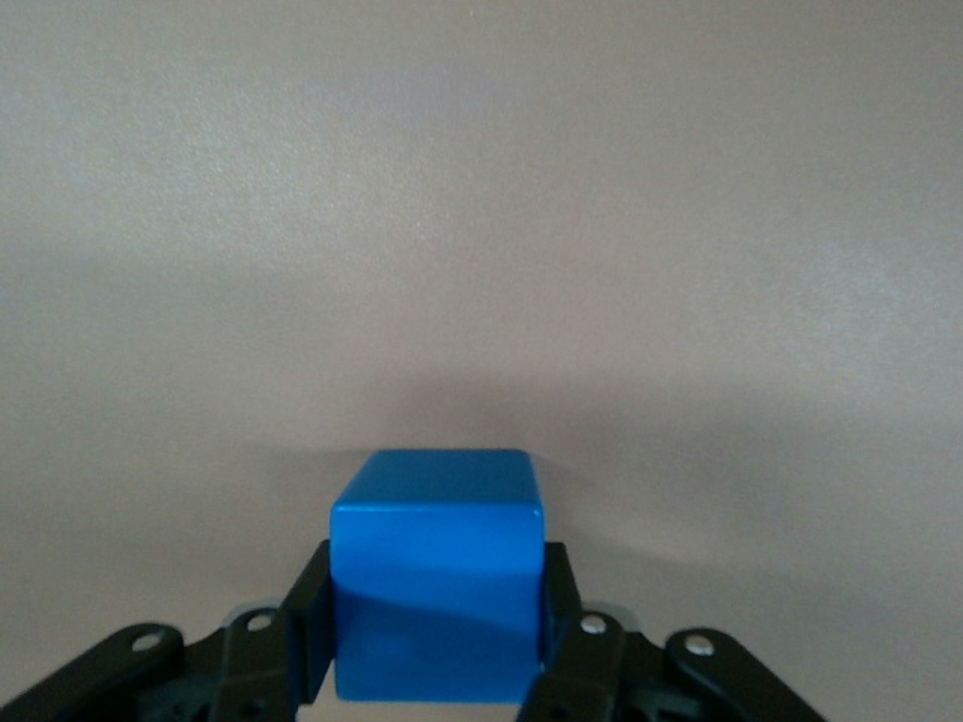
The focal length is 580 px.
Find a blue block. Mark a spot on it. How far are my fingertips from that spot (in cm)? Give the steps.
Where the fingertips would meet: at (447, 575), depth: about 16.4 cm
Blue block: at (437, 530), depth: about 13.0 cm
Forward = object depth - fingertip depth = 13.0 - 16.4 = -3.4 cm
Right of the fingertips: about 0.0 cm
Down from the fingertips: about -2.2 cm
Distance = sqrt(forward^2 + right^2 + down^2) = sqrt((-3.4)^2 + 0.0^2 + (-2.2)^2) = 4.0 cm
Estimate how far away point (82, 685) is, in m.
0.097
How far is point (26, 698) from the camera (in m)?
0.096
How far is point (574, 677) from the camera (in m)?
0.095
